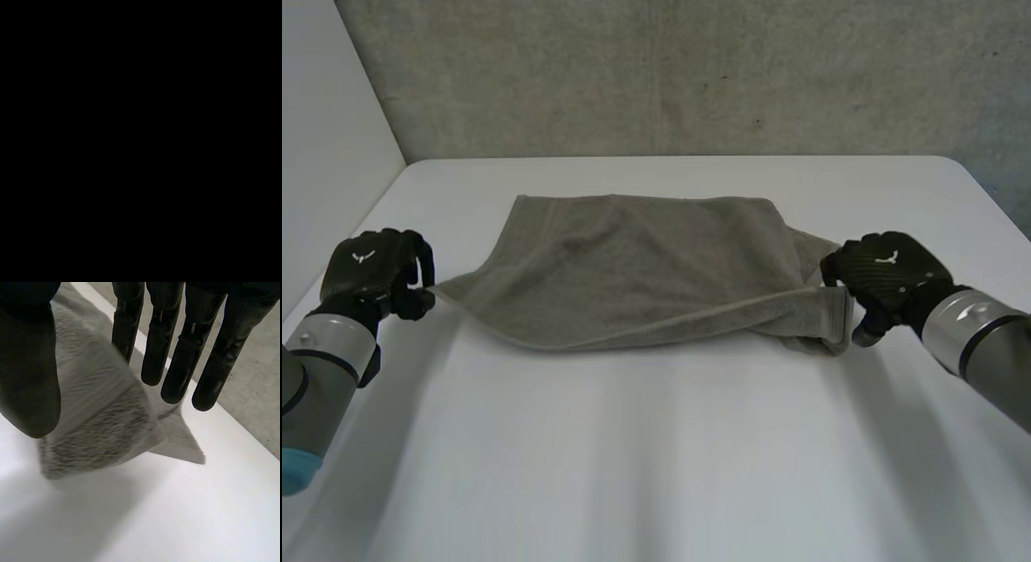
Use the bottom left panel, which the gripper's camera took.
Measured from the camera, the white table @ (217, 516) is 11.1 inches away.
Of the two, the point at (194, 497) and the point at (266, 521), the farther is the point at (266, 521).
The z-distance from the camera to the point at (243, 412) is 24.7 inches.
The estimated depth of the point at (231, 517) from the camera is 11.6 inches.
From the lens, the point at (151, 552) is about 7.7 inches away.
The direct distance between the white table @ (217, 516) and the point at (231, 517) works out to 1.0 inches.
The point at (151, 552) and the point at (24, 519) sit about 4.2 inches from each other.
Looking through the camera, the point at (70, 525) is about 6.7 inches away.
